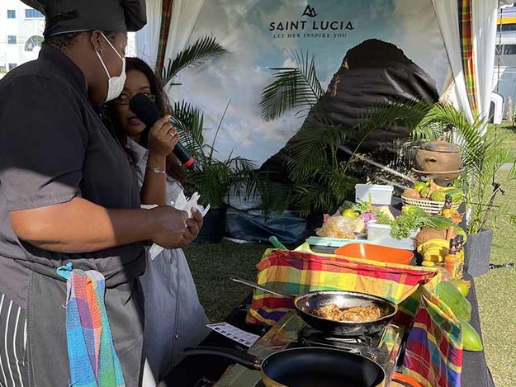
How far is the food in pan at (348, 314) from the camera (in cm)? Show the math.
Edges: (314, 313), (382, 315)
Real span: about 17.9 cm
Span in pixels = sqrt((382 - 314)^2 + (315 - 313)^2) = 68 px
Focal length: about 630 px
Depth = focal length * real span / span in pixels = 630 * 17.9 / 68 = 165.8 cm
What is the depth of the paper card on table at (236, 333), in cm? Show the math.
Edges: (209, 324), (255, 342)
Real span: about 14.5 cm
Span in pixels = sqrt((255 - 209)^2 + (342 - 324)^2) = 49 px
Depth = focal length * real span / span in pixels = 630 * 14.5 / 49 = 186.4 cm
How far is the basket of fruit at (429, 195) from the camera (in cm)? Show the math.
Edges: (403, 189), (461, 205)
Real span: about 36.2 cm
Span in pixels = sqrt((461 - 403)^2 + (205 - 189)^2) = 60 px
Depth = focal length * real span / span in pixels = 630 * 36.2 / 60 = 380.1 cm
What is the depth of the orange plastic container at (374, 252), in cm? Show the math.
Edges: (338, 248), (413, 258)
Real span: about 29.6 cm
Span in pixels = sqrt((413 - 338)^2 + (258 - 248)^2) = 76 px
Depth = focal length * real span / span in pixels = 630 * 29.6 / 76 = 245.4 cm
